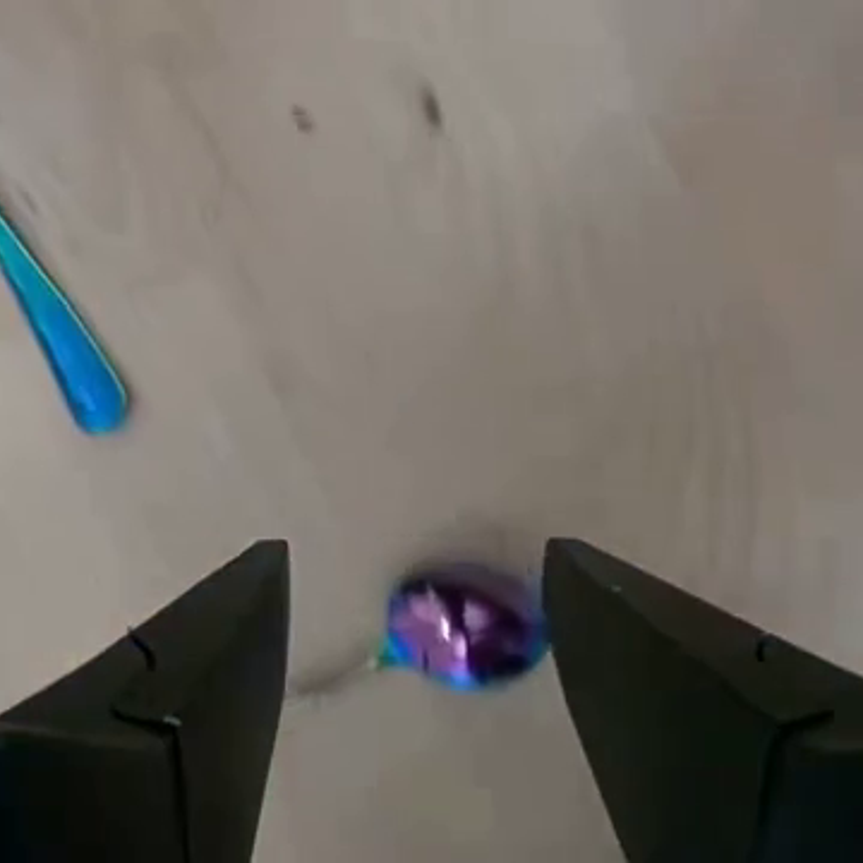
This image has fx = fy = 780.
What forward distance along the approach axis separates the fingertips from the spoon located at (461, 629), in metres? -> 0.043m from the fingertips.
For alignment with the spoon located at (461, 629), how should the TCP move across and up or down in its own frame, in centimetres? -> Shift 1.5cm right and 4.0cm down.
